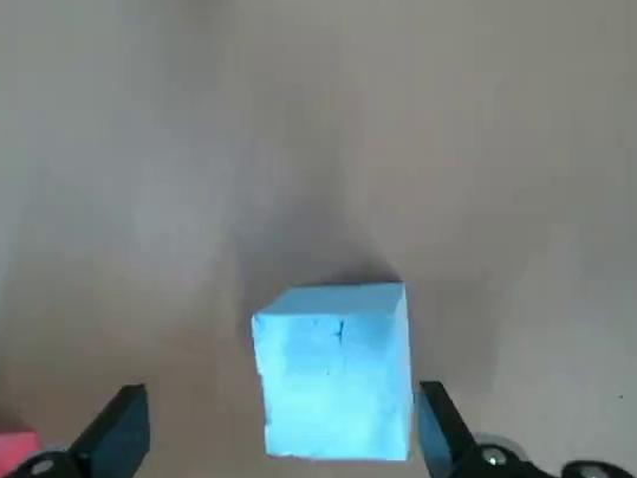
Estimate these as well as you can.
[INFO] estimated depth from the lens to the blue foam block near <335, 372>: 184mm
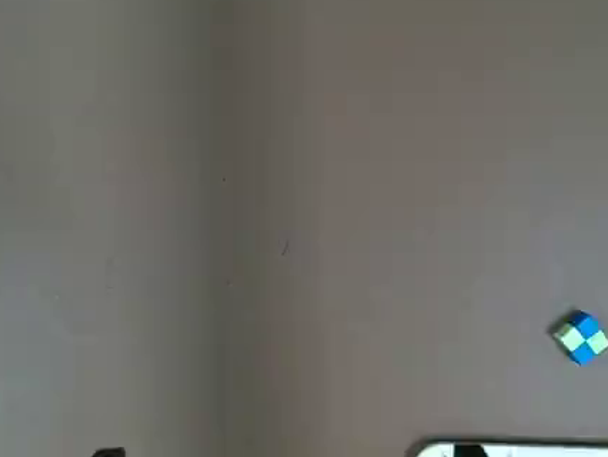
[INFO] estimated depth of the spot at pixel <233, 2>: 594mm
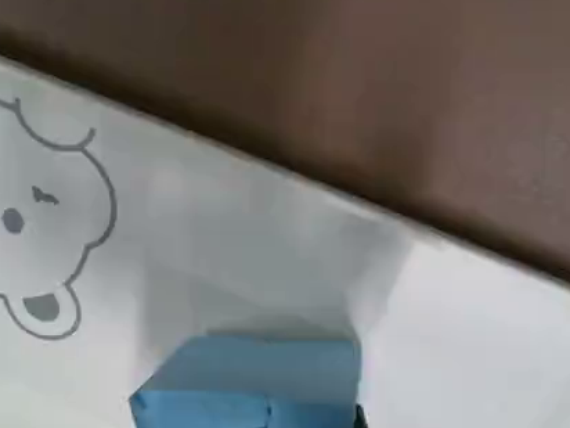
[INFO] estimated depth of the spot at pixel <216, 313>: 188mm
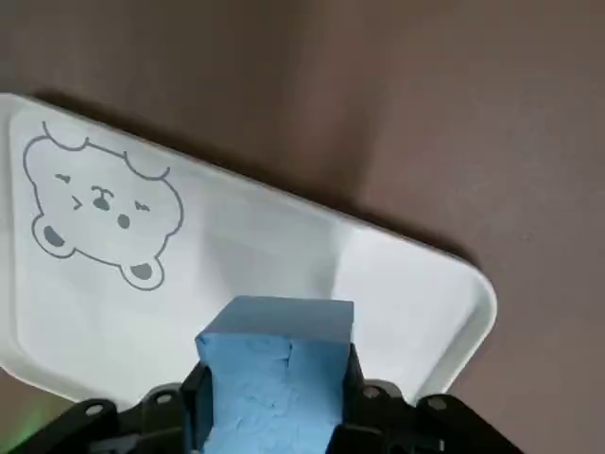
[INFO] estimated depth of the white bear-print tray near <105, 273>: 242mm
